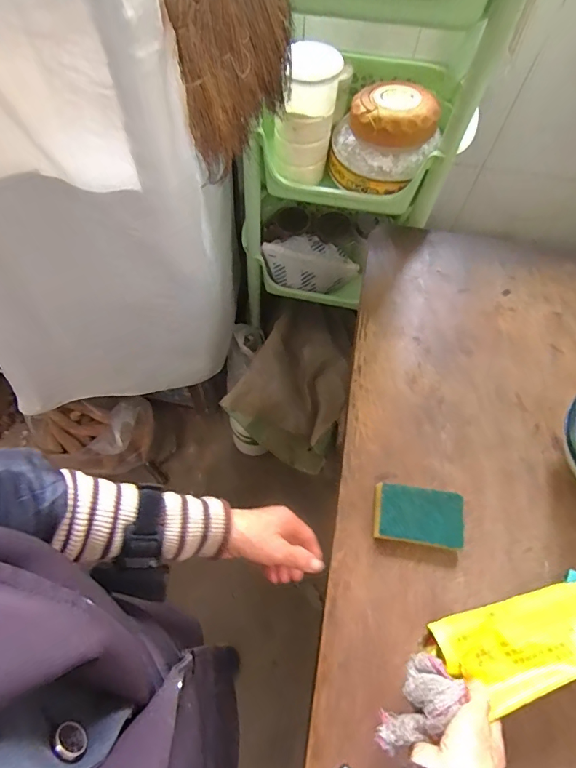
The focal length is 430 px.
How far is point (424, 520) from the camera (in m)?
0.525
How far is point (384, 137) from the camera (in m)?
0.700
